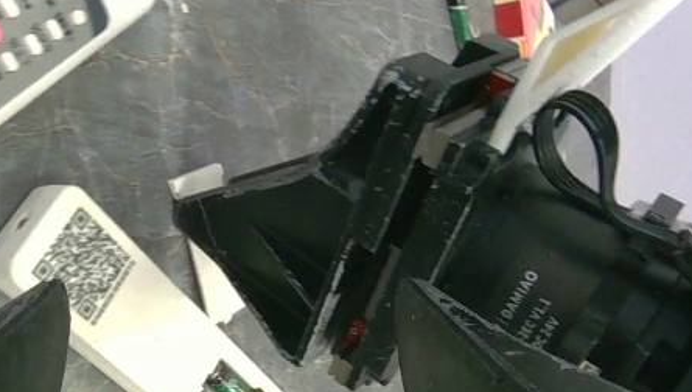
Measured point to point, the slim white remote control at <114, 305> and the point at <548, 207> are 13 cm apart.
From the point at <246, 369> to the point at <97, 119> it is 11 cm.
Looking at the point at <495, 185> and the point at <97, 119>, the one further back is the point at <97, 119>.
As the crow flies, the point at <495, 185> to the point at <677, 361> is 6 cm.
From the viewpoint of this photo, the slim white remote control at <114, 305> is 20 cm away.
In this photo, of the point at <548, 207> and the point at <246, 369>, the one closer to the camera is the point at <548, 207>.
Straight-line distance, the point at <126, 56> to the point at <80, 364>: 11 cm.
